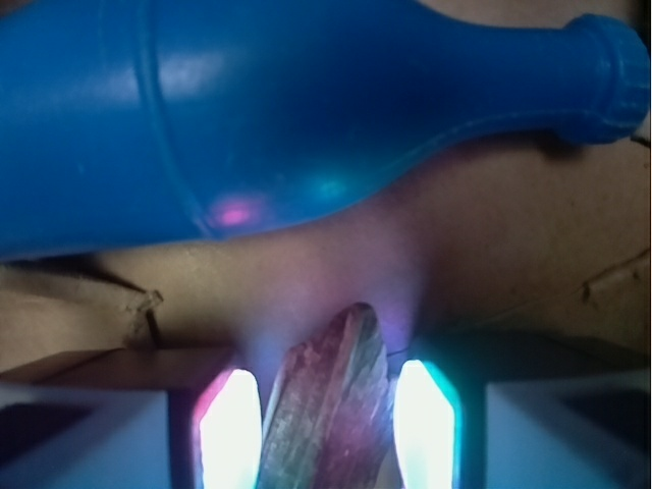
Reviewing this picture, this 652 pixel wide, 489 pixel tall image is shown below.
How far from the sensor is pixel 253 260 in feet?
0.198

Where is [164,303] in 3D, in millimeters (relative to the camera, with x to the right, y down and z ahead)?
(-28, 10, 64)

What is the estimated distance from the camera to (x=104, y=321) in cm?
6.4

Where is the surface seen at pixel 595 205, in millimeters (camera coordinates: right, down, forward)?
(47, -7, 51)

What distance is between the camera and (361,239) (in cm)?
5.8

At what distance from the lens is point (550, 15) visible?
0.047 meters

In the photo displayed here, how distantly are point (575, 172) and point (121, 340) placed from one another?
0.283ft

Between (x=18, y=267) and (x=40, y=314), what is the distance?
12 millimetres

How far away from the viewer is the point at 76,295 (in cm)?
6.0

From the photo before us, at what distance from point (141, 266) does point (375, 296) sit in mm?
44

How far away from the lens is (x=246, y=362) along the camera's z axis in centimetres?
6.5

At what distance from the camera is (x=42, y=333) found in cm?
6.7

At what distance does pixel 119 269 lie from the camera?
0.209ft

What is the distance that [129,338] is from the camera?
0.210 ft

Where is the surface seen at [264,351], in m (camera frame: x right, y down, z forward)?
(-0.009, 0.020, 0.064)
